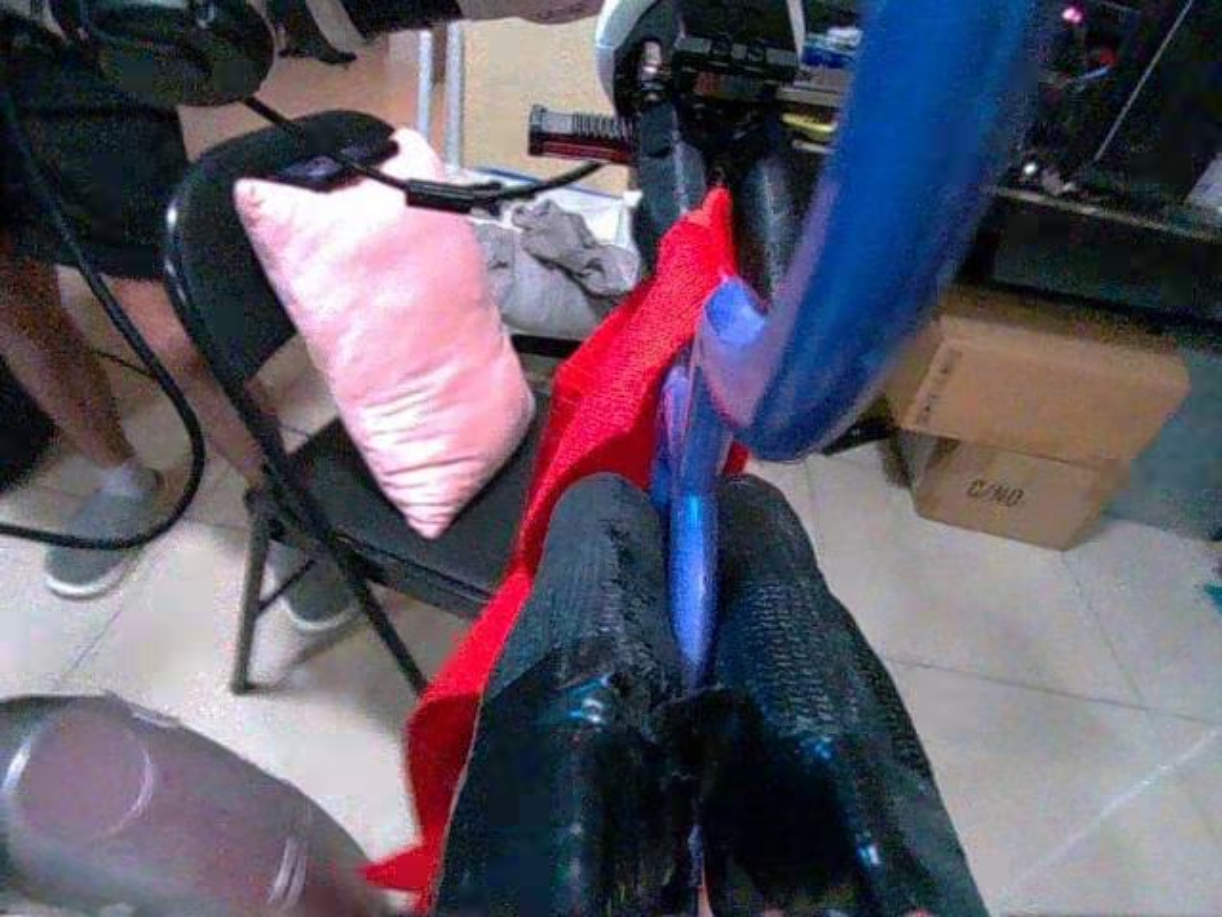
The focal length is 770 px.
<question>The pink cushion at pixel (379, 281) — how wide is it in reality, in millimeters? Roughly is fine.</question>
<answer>200 mm</answer>
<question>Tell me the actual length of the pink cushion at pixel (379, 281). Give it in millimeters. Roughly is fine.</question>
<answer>328 mm</answer>
